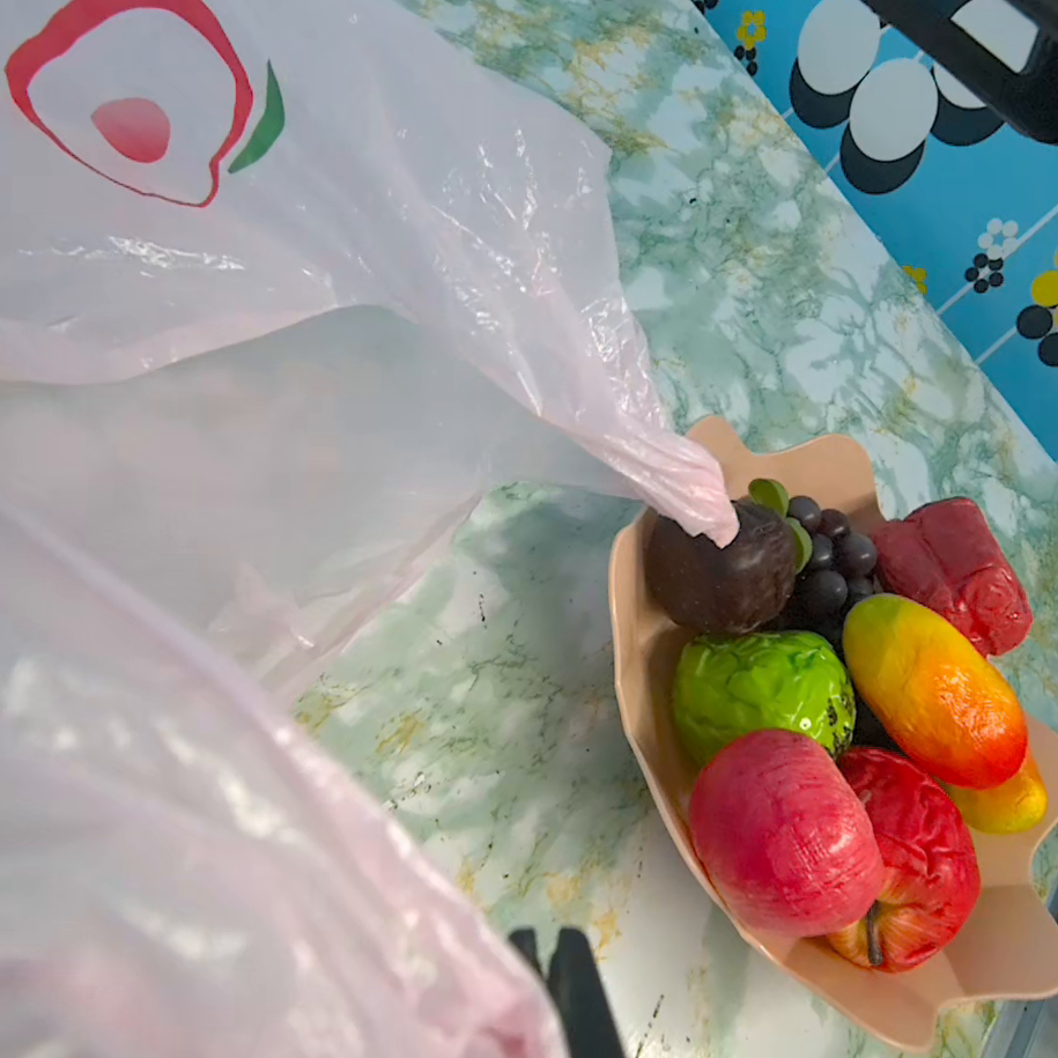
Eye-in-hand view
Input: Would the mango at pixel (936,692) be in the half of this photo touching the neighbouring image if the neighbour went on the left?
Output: no
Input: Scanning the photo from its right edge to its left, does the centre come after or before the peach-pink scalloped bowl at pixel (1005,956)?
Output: after
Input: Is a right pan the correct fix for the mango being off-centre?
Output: yes
